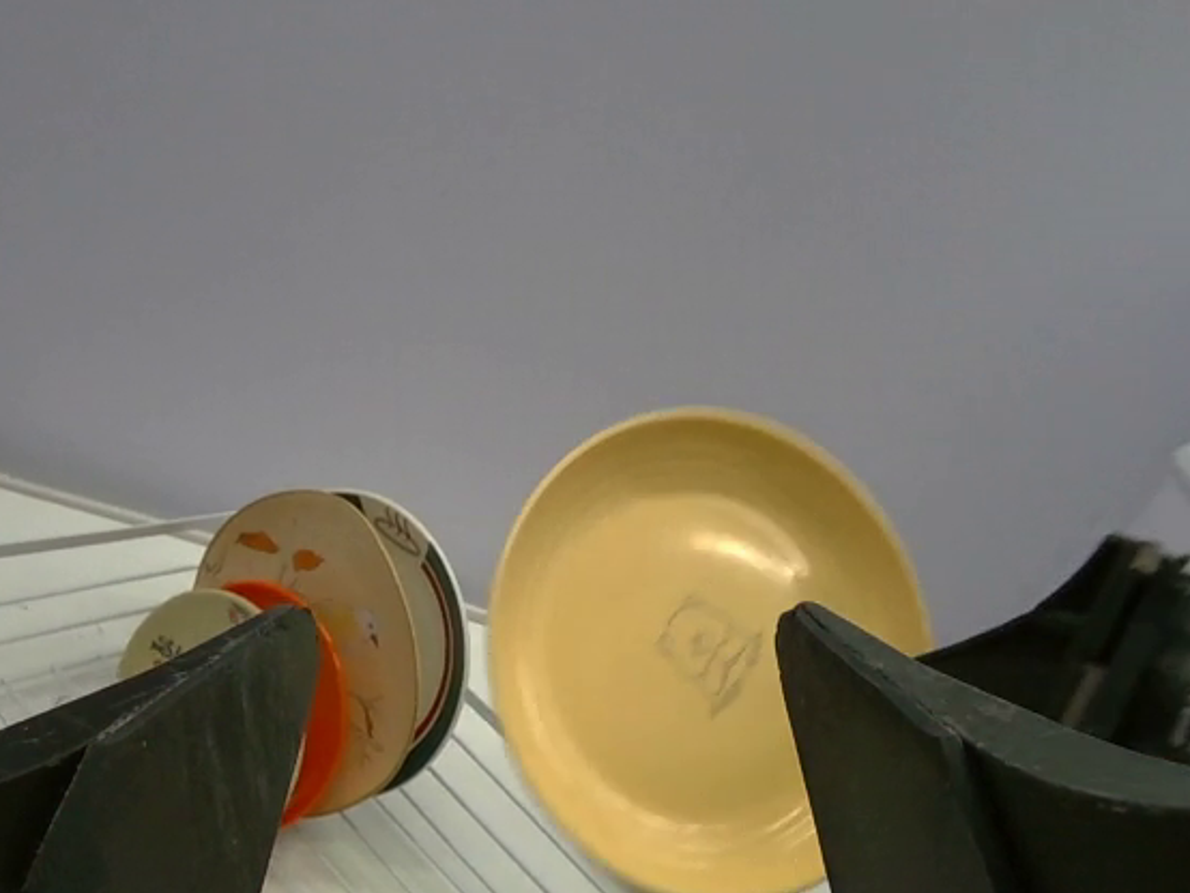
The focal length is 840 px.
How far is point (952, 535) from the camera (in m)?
0.923
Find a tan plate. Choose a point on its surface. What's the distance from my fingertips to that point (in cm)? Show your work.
Where the fingertips would meet: at (546, 618), depth ~ 14.9 cm
Tan plate: at (656, 559), depth ~ 34.3 cm
Forward = object depth - fingertip depth = 34.3 - 14.9 = 19.4 cm
Right of the fingertips ~ 3.7 cm
Down from the fingertips ~ -0.3 cm
Distance = sqrt(forward**2 + right**2 + down**2) = sqrt(19.4**2 + 3.7**2 + (-0.3)**2) = 19.8 cm
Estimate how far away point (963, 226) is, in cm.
72.2
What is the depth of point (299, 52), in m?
0.573
